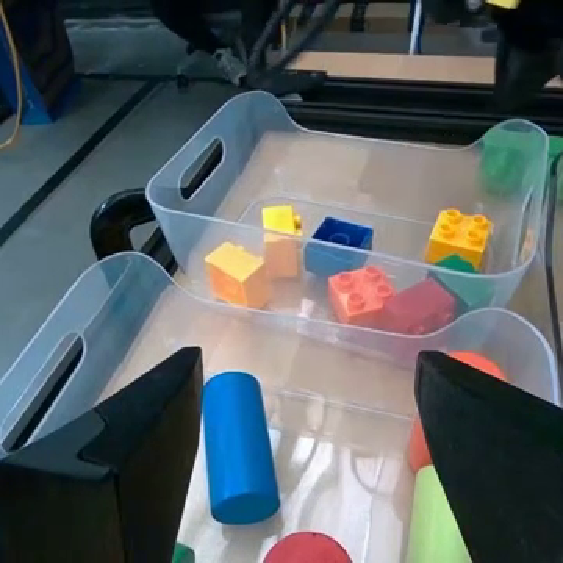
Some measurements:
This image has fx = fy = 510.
> With image x growing to the right, if the target is the yellow block @ x=235, y=268 and the gripper is at the blue block @ x=329, y=260, is the error (target x minus gripper x) positive or negative?
Negative
> Would shifting the blue block @ x=329, y=260 a little to the left in the picture bring it closer to the yellow block @ x=235, y=268 there?
Yes
